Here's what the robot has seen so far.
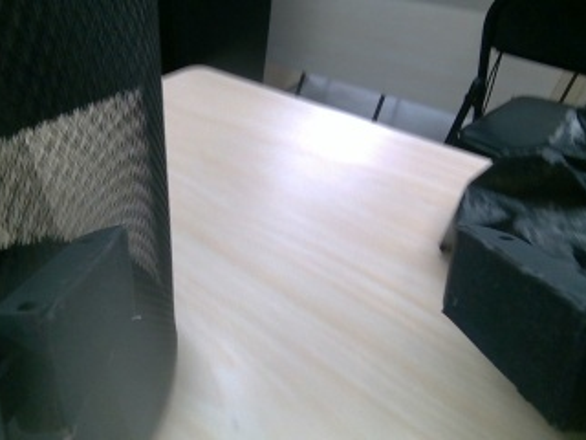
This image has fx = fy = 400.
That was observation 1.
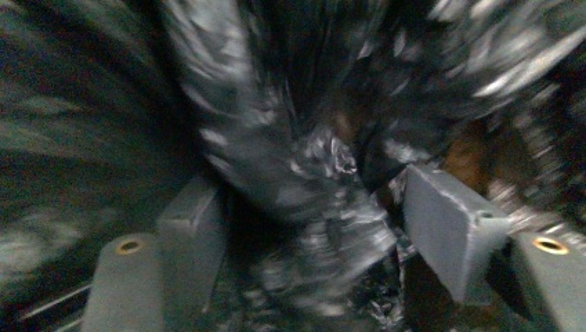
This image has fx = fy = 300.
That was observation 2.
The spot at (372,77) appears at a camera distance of 3.7in.
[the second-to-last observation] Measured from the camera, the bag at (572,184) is 10.8in away.
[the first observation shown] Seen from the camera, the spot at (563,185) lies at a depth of 10.9in.
